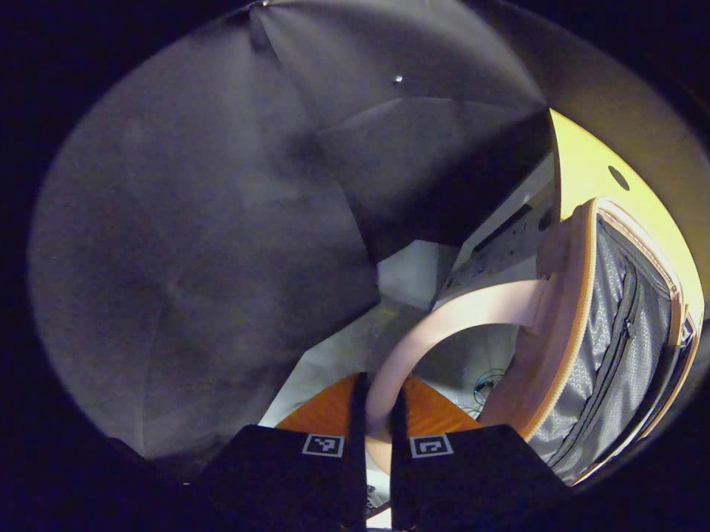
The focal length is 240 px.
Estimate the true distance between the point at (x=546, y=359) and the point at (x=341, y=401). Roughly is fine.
Approximately 0.10 m.
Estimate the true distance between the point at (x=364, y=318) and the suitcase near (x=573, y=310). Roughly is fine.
Approximately 0.89 m.
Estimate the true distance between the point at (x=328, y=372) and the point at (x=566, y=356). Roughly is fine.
Approximately 0.91 m.
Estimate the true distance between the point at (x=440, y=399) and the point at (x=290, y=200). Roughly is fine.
Approximately 0.31 m.
